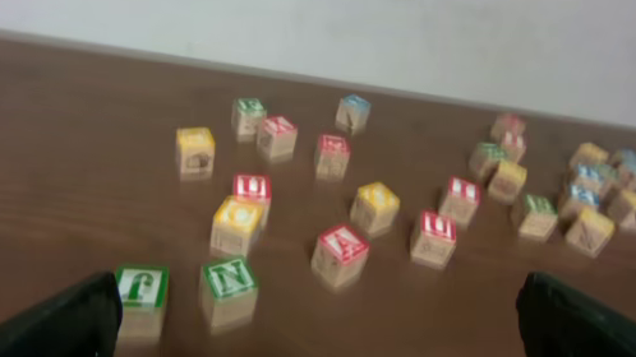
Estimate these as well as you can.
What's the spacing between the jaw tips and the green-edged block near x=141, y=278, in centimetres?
19.1 centimetres.
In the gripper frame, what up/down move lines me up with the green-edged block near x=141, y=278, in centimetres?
You'd move 10.7 centimetres down.
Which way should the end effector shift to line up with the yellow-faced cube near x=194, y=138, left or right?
From what I can see, left.
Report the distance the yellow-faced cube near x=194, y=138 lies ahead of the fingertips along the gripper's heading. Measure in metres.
Roughly 0.276 metres.
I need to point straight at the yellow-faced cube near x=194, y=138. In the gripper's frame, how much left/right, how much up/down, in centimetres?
The gripper should go 11.1 centimetres left and 8.5 centimetres down.
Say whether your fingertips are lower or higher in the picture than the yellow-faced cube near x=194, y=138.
The fingertips are lower in the picture.
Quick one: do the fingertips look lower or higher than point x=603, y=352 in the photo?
The fingertips are higher in the photo.
